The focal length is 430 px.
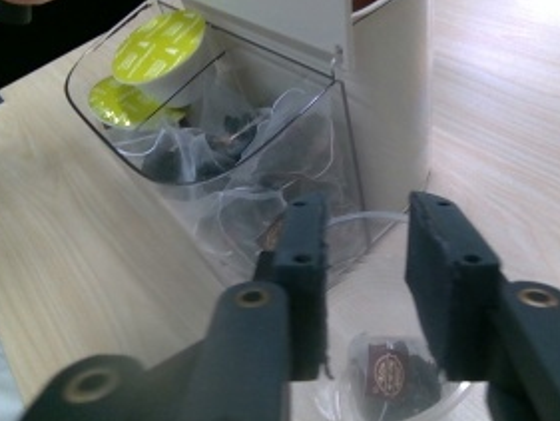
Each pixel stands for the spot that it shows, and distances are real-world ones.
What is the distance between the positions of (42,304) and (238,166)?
0.192 meters

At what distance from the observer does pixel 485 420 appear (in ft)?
0.602

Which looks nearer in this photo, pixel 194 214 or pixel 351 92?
pixel 351 92

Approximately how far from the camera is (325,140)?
17.7 centimetres

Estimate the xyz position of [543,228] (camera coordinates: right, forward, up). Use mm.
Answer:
(146, 225, -10)

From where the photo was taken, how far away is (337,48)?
0.150 meters

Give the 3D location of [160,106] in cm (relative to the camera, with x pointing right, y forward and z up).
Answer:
(-5.8, 21.9, 5.1)

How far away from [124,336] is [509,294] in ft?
0.774

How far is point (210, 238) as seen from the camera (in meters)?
0.196

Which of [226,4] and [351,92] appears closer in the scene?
[351,92]

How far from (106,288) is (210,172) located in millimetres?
132

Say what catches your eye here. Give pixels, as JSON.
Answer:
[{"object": "small cup", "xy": [377, 404]}, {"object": "dark tea bag", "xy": [391, 376]}]

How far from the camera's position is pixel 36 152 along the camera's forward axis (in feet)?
1.350

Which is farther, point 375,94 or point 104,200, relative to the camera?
point 104,200

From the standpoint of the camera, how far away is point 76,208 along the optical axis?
34.4cm

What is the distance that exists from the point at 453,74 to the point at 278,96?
19.0 cm

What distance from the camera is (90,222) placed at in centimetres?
33.0

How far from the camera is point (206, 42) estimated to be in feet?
0.709
